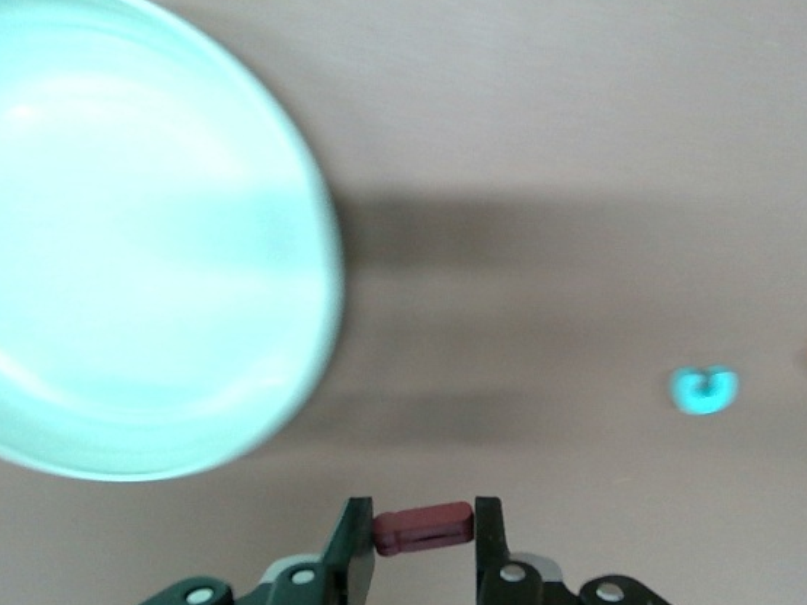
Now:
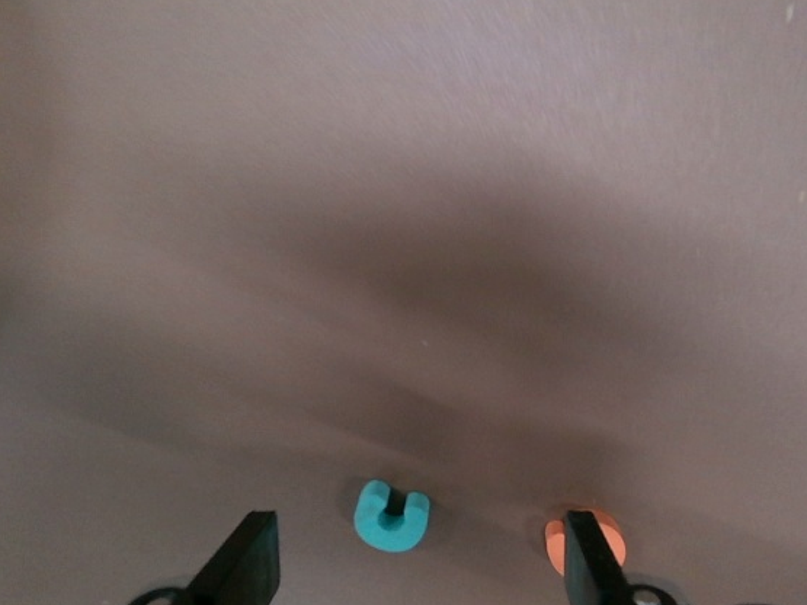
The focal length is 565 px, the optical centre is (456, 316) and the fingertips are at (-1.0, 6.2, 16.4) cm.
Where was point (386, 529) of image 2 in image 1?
[705, 396]
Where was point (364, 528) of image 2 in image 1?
[687, 404]
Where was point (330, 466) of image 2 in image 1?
[643, 371]
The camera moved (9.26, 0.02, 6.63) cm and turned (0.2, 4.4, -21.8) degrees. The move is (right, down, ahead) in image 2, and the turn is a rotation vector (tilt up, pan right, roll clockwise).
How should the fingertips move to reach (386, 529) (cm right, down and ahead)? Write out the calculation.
Match in image 1: (705, 396)
Lens distortion: small
Corrected for the turn = (705, 396) rotated by (-0.2, -4.4, 21.8) degrees = (610, 472)
Disparity in x = 610 - 386 = 224 px
Pixels from centre = 610 - 456 = 154 px
Depth = (focal length * move right - pixels from centre * move ahead) / disparity = (565 * 9.26 - 154 * 6.63) / 224 = (5231.9 - 1021.02) / 224 = 4210.88 / 224 = 18.8 cm
Right of the camera = (x - centre x) * depth / focal length = (386 - 456) * 18.8 / 565 = -2.3 cm
Down from the camera = (y - centre y) * depth / focal length = (529 - 316) * 18.8 / 565 = 7.1 cm
From the fingertips = (right, down, depth) - fingertips = (-2.3, 7.1, 18.8) - (-1.0, 6.2, 16.4) = (-1.3, 0.9, 2.4) cm
Between the fingers? no
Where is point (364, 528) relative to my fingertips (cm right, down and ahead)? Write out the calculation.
Match in image 1: (687, 404)
Lens distortion: small
Corrected for the turn = (687, 404) rotated by (-0.2, -4.4, 21.8) degrees = (591, 473)
Disparity in x = 591 - 364 = 227 px
Pixels from centre = 591 - 456 = 135 px
Depth = (focal length * move right - pixels from centre * move ahead) / disparity = (565 * 9.26 - 135 * 6.63) / 227 = (5231.9 - 895.05) / 227 = 4336.85 / 227 = 19.1 cm
Right of the camera = (x - centre x) * depth / focal length = (364 - 456) * 19.1 / 565 = -3.1 cm
Down from the camera = (y - centre y) * depth / focal length = (528 - 316) * 19.1 / 565 = 7.2 cm
From the fingertips = (right, down, depth) - fingertips = (-3.1, 7.2, 19.1) - (-1.0, 6.2, 16.4) = (-2.1, 1.0, 2.7) cm
Between the fingers? no
